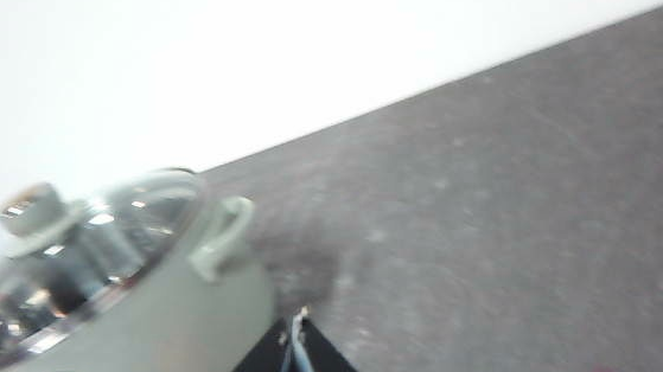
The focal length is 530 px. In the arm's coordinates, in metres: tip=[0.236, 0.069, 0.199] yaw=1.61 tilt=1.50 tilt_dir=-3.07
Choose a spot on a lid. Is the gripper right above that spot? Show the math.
Lid: pixel (70, 260)
Where the gripper would land: below the picture
Gap right in the picture ≈ -0.212 m
Gap up in the picture ≈ 0.265 m
Picture right, in the arm's axes = (cos(yaw), sin(yaw)) = (cos(1.61), sin(1.61)) = (-0.039, 0.999)
Picture up, in the arm's axes = (-sin(yaw), cos(yaw)) = (-0.999, -0.039)
Move = gap right × picture right + gap up × picture up = -0.212 × (-0.039, 0.999) + 0.265 × (-0.999, -0.039) = (-0.256, -0.222) m
New position = tip + move = (0.236, 0.069) + (-0.256, -0.222) = (-0.020, -0.153) m
Distance to move = √((-0.256)² + (-0.222)²) = 0.339 m
Lined up (within 0.02 m)? 0.339 ≥ 0.02, so no
